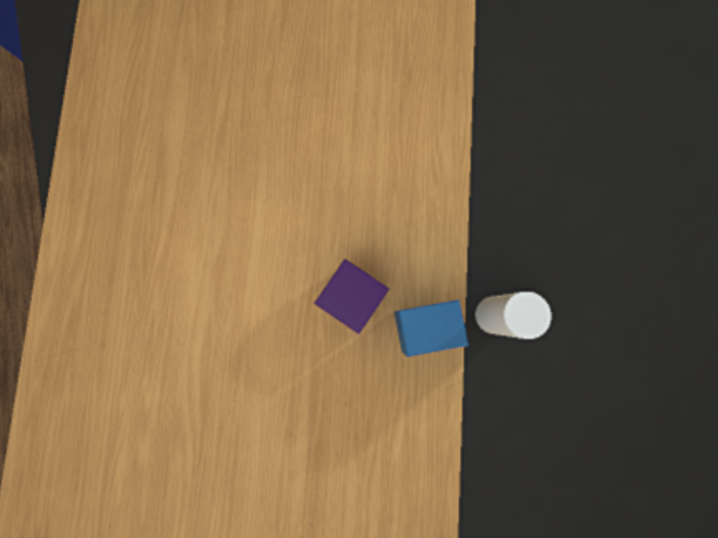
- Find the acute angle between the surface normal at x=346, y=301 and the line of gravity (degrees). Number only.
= 0
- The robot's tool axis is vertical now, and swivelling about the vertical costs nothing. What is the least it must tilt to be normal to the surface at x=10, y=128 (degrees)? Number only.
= 90
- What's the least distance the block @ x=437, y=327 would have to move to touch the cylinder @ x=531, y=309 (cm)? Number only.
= 2.1
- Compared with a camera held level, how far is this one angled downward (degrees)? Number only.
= 84
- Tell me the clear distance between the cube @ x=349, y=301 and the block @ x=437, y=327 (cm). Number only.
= 1.3
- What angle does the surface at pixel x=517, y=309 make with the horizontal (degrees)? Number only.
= 1
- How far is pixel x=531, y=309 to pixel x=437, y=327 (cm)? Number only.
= 6.2
